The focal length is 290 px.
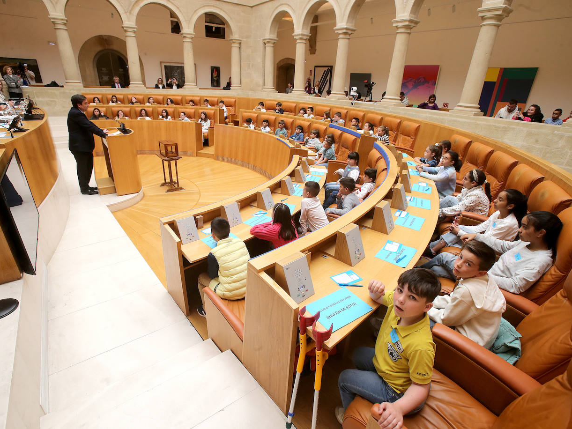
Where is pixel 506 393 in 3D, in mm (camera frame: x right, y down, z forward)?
(1010, 817, 1319)

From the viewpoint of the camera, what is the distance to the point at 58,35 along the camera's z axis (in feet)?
31.7

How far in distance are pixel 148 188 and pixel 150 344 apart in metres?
4.11

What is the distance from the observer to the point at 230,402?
5.54 feet

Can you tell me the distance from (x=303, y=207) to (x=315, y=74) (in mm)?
14252

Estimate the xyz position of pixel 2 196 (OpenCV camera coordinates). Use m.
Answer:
(-1.67, -0.11, 1.75)

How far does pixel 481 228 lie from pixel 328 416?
225 centimetres

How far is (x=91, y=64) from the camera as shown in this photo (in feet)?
44.2

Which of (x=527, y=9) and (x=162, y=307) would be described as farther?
(x=527, y=9)

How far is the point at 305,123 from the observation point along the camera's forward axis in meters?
7.43

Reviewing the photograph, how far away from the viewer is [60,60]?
12.8 meters

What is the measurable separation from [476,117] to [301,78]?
21.7 ft

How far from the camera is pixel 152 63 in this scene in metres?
14.4

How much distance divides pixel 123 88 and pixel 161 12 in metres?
4.84

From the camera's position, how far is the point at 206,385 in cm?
178

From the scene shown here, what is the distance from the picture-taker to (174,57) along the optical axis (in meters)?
14.9

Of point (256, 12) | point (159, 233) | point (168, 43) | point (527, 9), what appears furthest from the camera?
point (168, 43)

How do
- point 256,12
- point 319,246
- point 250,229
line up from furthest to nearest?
point 256,12 → point 250,229 → point 319,246

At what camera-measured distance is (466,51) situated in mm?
9699

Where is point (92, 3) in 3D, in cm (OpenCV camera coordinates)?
(-820, -894, 1253)

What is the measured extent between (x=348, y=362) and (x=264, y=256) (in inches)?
44.6

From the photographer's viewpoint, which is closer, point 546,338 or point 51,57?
point 546,338
